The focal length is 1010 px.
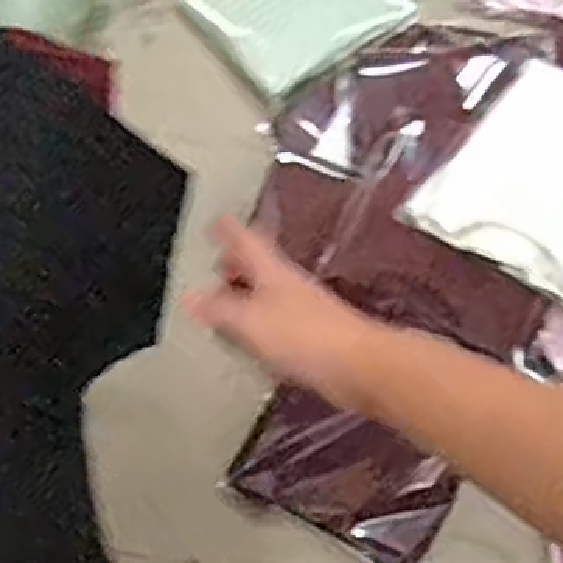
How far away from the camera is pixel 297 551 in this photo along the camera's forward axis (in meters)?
1.301

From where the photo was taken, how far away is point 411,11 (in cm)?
148.3

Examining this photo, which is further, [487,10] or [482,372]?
[487,10]

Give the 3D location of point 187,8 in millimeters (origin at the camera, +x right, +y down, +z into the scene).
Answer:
(-138, -396, 1472)

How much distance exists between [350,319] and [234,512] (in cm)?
81.2

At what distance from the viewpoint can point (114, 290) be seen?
622 mm

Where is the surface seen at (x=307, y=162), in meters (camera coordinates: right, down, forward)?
(0.033, -0.161, 1.383)

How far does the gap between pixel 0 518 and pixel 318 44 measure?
1077 mm

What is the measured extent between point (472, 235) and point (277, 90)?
392mm

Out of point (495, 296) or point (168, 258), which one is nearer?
point (168, 258)

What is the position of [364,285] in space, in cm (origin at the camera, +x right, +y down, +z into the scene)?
(10.4, 0.5, 130.1)

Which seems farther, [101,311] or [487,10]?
[487,10]

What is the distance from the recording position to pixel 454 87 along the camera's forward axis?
4.472 feet

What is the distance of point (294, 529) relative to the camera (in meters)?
1.303

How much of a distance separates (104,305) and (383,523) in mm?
781

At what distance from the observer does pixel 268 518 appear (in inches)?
51.30

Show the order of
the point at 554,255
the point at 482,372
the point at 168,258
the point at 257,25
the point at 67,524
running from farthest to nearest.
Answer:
the point at 257,25
the point at 554,255
the point at 168,258
the point at 67,524
the point at 482,372

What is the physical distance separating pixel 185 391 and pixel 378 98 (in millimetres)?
468

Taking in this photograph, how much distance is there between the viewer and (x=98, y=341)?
0.614 metres

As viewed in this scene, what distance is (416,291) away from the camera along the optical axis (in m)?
1.286

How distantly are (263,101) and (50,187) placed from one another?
0.907 meters

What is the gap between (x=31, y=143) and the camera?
0.601 m

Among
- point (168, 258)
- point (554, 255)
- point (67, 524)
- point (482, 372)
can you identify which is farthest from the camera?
point (554, 255)
